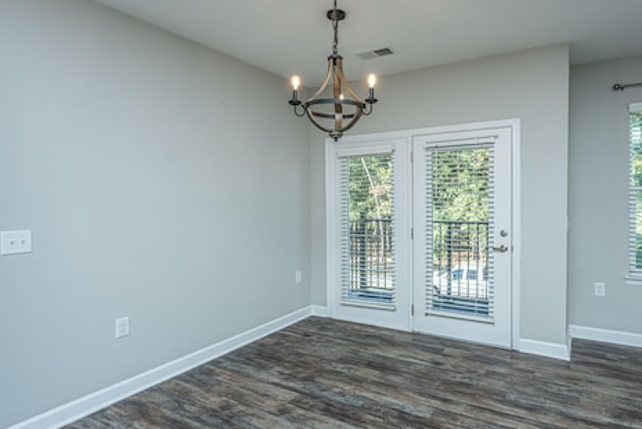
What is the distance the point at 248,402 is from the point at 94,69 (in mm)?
2477

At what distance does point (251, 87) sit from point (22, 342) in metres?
2.69

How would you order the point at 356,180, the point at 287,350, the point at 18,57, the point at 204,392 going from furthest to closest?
the point at 356,180
the point at 287,350
the point at 204,392
the point at 18,57

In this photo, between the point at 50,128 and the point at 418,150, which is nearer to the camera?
the point at 50,128

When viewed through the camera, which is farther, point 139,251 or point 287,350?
point 287,350

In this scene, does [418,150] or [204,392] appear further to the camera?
[418,150]

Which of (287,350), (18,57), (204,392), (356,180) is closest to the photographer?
(18,57)

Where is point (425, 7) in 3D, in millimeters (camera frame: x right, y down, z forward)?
(738, -1444, 2637)

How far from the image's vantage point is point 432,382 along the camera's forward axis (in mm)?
2896

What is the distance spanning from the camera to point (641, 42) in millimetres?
3051

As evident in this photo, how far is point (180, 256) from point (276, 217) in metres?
1.17

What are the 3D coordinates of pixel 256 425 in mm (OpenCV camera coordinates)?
(-384, 1307, 2467)

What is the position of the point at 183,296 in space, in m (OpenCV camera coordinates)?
(-1.11, 0.68, 3.33)

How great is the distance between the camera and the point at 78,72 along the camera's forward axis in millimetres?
2679

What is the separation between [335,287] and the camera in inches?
178

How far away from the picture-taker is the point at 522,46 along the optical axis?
3.21 metres

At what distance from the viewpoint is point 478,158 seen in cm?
357

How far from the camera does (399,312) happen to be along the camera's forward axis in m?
4.10

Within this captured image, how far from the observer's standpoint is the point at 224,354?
362cm

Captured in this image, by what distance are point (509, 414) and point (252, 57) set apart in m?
3.57

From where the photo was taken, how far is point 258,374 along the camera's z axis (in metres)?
3.20

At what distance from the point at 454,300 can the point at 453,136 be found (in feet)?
5.35

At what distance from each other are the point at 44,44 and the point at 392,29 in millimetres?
2305
